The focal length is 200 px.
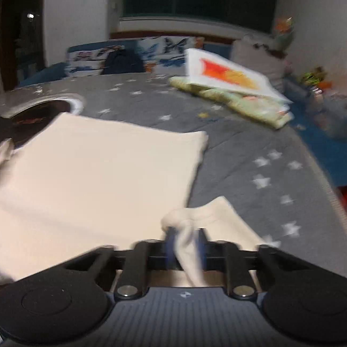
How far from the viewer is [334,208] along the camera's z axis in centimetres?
21.0

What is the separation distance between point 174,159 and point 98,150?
0.353ft

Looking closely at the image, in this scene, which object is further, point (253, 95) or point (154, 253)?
point (253, 95)

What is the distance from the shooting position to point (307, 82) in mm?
1383

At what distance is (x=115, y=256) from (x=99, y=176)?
161 mm

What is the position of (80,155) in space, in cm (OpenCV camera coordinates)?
(-12.9, -2.6, 25.6)

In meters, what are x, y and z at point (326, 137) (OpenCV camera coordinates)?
(1.028, -0.266, 1.046)

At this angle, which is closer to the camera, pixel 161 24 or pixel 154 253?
pixel 154 253

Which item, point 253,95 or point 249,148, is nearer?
point 249,148

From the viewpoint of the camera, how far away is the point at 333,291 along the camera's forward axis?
39 mm

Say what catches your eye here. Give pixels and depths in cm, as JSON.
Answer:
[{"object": "cream garment", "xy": [185, 221], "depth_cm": 15.7}]

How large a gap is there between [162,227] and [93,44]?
82.62 inches

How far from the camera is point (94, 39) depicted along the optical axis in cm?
165.6

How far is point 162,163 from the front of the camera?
0.250 m

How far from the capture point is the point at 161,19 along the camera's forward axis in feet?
6.361

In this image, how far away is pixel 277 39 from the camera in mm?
1898

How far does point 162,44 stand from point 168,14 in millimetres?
1007

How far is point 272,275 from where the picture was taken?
0.059 m
